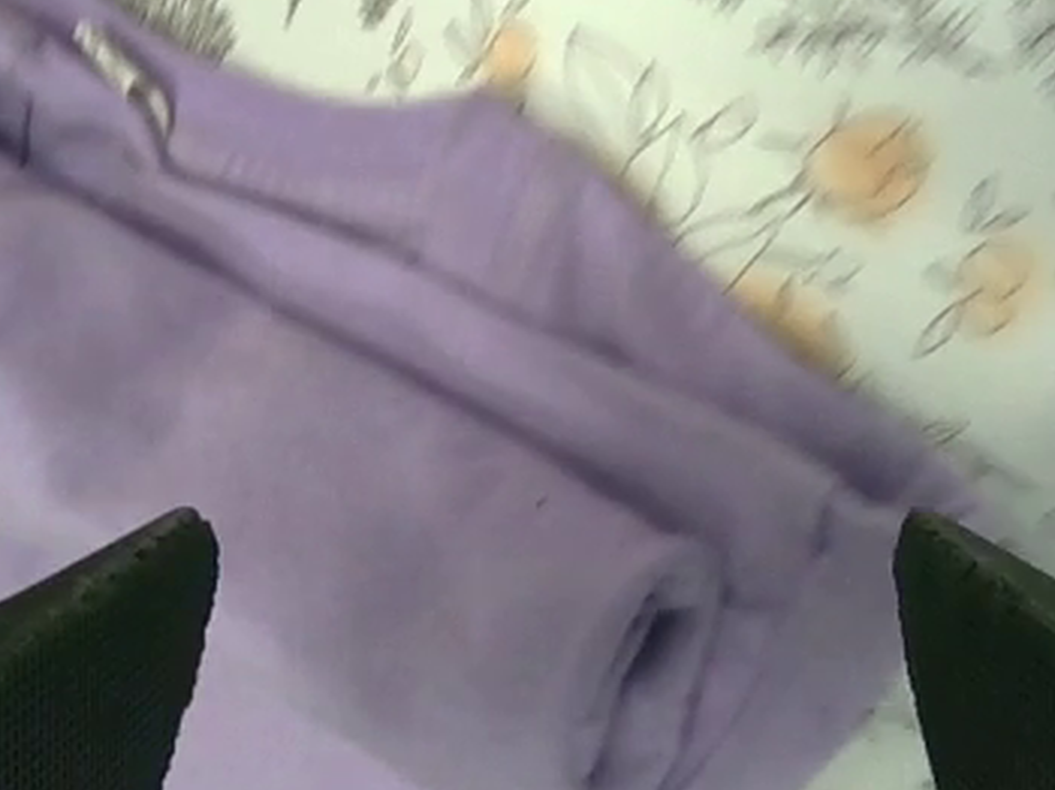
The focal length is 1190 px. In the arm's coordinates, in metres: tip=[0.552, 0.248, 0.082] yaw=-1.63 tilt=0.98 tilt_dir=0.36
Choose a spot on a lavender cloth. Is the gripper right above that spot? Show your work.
Lavender cloth: pixel (556, 610)
Where the gripper would land: (694, 502)
Error right in the image ≈ -0.012 m
Error up in the image ≈ -0.014 m
Image right, in the arm's axes = (cos(yaw), sin(yaw)) = (cos(-1.63), sin(-1.63)) = (-0.059, -0.998)
Image up, in the arm's axes = (-sin(yaw), cos(yaw)) = (0.998, -0.059)
Move = error right × image right + error up × image up = -0.012 × (-0.059, -0.998) + (-0.014) × (0.998, -0.059) = (-0.013, 0.013) m
Target = tip + move = (0.552, 0.248) + (-0.013, 0.013) = (0.539, 0.261) m
Length of the move = √((-0.013)² + 0.013²) = 0.018 m
Lined up (within 0.02 m)? 0.018 < 0.02, so yes
